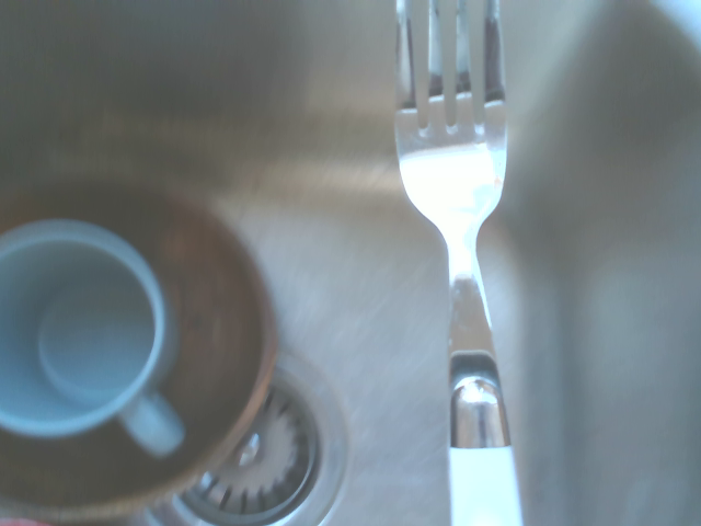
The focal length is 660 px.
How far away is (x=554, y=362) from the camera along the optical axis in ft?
1.237

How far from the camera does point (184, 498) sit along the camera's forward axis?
369mm

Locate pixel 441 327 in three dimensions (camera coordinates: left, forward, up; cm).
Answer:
(-5.3, 38.9, -4.1)

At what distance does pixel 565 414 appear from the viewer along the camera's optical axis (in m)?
0.367

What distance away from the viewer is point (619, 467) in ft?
1.064

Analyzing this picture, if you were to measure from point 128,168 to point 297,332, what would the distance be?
141 mm

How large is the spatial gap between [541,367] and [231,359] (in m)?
0.175

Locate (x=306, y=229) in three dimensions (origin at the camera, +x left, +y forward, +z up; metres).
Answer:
(0.027, 0.396, 0.016)

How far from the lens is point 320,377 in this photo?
1.251ft

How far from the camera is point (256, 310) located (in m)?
0.345

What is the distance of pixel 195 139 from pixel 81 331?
129 mm

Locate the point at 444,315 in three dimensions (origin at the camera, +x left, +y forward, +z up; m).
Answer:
(-0.054, 0.391, -0.034)

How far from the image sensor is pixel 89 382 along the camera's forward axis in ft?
1.155

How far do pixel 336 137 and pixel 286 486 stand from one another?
8.03 inches

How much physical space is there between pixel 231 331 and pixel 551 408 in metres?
0.184

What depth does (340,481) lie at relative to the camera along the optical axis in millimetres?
371

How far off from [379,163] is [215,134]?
101mm

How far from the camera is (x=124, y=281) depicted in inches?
14.25
